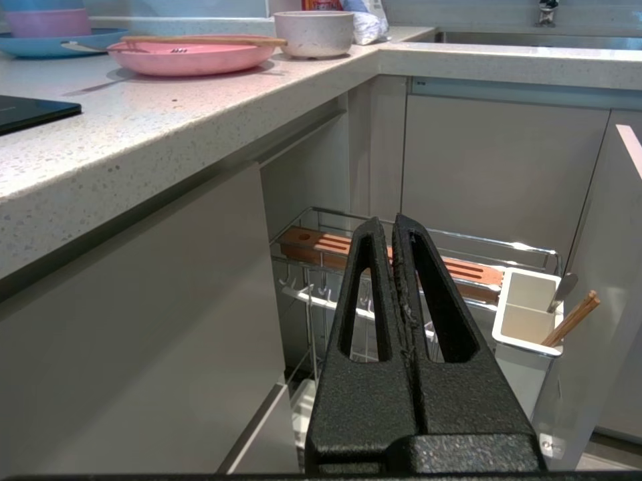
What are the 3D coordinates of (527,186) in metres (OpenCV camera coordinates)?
(0.354, -0.092, 0.715)

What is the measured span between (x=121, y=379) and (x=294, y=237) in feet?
1.359

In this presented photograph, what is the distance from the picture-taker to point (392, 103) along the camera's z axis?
75.3 centimetres

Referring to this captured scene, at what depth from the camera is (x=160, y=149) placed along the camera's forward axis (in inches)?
12.71

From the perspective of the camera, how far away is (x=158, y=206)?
0.385 metres

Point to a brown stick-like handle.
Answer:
(574,316)

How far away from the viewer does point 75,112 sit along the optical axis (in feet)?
1.225

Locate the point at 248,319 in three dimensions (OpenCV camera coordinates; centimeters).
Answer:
(-8.9, 9.8, 53.5)

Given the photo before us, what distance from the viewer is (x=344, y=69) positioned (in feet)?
1.948

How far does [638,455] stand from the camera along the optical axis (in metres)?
0.896

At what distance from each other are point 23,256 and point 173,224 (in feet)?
0.483

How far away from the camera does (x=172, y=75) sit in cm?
50.5

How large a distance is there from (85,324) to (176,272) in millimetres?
94

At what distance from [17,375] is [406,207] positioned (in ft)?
2.208

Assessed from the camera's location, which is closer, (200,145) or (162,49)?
(200,145)

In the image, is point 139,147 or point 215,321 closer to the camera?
point 139,147

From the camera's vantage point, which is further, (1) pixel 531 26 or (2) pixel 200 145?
(1) pixel 531 26

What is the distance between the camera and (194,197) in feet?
1.344
